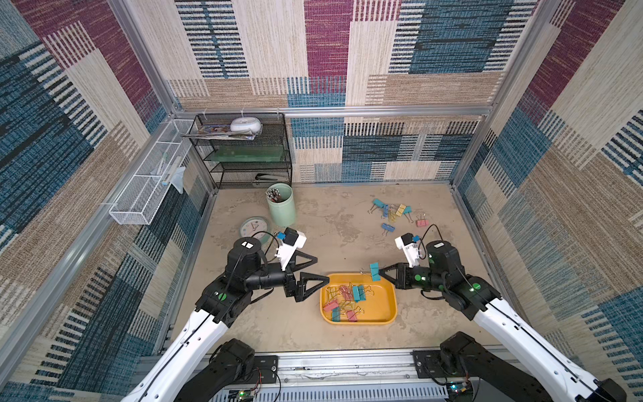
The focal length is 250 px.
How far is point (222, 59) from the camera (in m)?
0.819
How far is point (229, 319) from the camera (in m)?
0.503
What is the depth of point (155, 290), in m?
0.846
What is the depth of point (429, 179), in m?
1.266
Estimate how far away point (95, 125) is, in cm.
63.5
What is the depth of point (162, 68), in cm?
83.7
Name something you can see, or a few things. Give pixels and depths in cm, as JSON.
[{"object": "teal binder clip in tray", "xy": [336, 311], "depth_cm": 83.6}, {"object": "yellow storage tray", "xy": [336, 278], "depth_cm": 92.3}, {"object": "yellow binder clip", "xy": [333, 292], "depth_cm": 87.8}, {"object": "pink binder clip in tray", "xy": [329, 307], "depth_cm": 84.4}, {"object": "green pen cup", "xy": [280, 196], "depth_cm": 96.4}, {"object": "black wire shelf rack", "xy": [238, 150], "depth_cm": 102.2}]
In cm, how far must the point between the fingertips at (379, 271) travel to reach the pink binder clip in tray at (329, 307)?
22.3
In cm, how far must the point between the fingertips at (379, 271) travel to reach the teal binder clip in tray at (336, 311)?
21.6
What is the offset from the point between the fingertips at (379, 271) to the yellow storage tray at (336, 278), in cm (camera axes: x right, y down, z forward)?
-11.8, 6.9, 17.6
